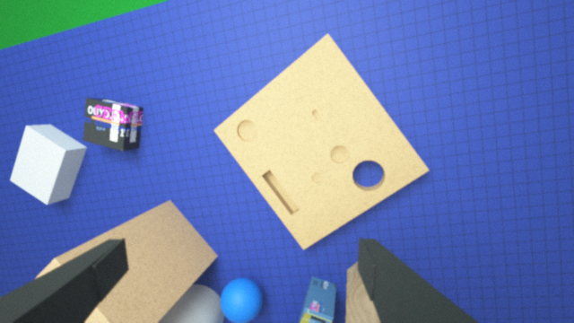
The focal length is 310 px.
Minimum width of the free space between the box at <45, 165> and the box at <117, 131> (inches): 1.2 inches
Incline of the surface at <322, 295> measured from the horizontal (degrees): 90°
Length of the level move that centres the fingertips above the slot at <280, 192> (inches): 2.8 inches
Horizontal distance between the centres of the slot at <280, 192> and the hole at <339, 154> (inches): 3.5 inches
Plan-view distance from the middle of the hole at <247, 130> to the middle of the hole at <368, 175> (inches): 6.2 inches
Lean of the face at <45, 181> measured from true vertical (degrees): 90°
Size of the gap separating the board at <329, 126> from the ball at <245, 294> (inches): 3.3 inches
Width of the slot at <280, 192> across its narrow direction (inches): 0.5 inches
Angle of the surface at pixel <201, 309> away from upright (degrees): 4°
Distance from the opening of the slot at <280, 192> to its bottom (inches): 0.6 inches
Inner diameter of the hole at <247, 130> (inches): 1.1 inches
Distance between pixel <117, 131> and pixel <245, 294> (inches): 10.7 inches
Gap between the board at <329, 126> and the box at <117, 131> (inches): 4.6 inches
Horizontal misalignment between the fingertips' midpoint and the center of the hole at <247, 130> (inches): 3.7 inches
